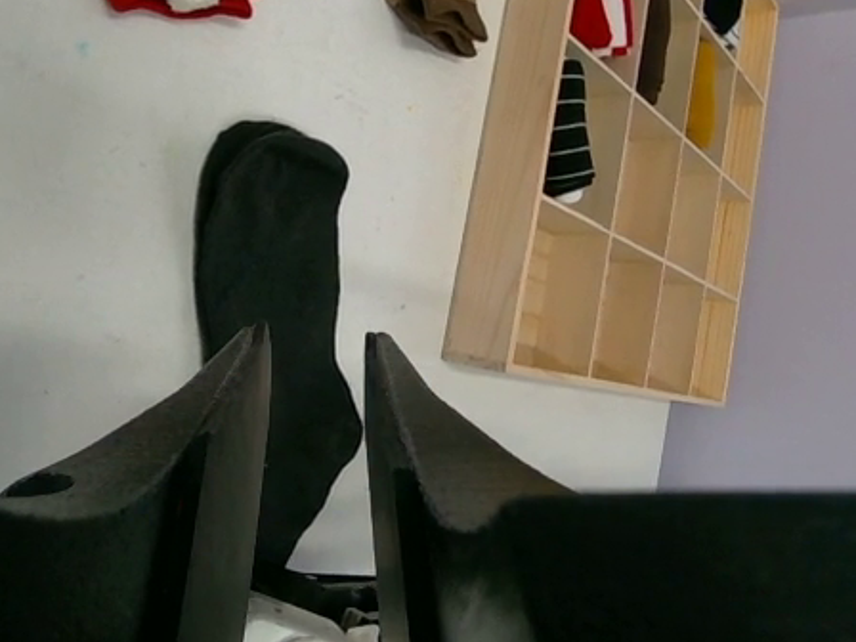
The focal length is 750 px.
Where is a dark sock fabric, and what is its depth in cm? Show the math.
Position in the image: (274, 184)
Endpoints: (265, 125), (290, 557)
Span in pixels = sqrt((290 - 265)^2 + (557 - 125)^2) = 433 px
Physical span: about 22.9 cm
Depth = focal length * physical span / span in pixels = 750 * 22.9 / 433 = 39.7 cm
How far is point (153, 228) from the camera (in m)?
0.33
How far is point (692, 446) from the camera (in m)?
0.81
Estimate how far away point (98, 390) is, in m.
0.32
